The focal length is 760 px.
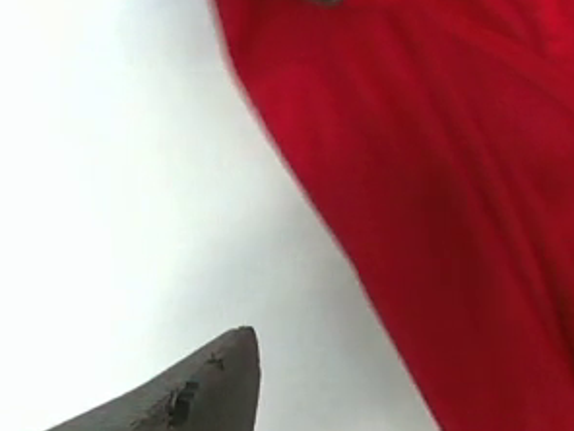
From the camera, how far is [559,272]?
8.95 inches

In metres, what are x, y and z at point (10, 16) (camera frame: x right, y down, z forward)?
(-0.079, -0.057, 0.242)

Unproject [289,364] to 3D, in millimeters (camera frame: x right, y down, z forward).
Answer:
(1, 45, 230)

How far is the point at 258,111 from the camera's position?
0.237 m

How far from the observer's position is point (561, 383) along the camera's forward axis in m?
0.224

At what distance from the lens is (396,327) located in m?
0.227

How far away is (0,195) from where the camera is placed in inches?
9.31

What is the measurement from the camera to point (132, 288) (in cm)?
23.3

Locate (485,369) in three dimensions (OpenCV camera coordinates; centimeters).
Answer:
(6.1, 4.7, 22.4)

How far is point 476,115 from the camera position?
0.766 feet

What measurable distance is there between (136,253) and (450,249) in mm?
93

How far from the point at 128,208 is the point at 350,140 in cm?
6.8

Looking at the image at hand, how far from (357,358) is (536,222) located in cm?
7.0

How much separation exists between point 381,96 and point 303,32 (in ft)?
0.100

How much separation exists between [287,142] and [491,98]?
6.5 cm

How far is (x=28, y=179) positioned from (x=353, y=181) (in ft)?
0.309

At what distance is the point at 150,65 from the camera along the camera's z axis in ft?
0.789

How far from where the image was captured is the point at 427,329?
0.744 feet
